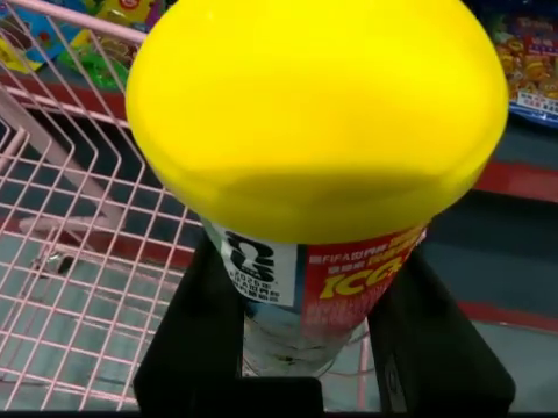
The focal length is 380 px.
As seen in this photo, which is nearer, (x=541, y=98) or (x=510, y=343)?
(x=541, y=98)

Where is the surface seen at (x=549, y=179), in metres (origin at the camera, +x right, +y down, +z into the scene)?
(0.326, -0.036, 0.462)

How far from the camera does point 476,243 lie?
84.0 cm

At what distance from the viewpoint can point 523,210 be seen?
0.883 metres

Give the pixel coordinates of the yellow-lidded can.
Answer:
(320,105)

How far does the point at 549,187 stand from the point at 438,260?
0.372 m

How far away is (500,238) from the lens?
85.2 centimetres

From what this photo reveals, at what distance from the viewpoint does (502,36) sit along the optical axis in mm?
510

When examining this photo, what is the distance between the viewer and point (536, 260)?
83.9cm

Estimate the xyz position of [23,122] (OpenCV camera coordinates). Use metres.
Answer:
(-0.254, -0.086, 0.370)

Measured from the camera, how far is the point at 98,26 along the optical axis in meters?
0.213

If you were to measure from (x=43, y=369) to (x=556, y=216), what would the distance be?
117.0 cm

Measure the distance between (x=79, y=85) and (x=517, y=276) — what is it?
890 mm

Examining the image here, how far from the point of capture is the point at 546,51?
0.504 m

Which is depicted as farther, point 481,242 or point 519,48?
point 481,242

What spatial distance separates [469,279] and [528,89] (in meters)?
0.458

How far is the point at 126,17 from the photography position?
495 millimetres
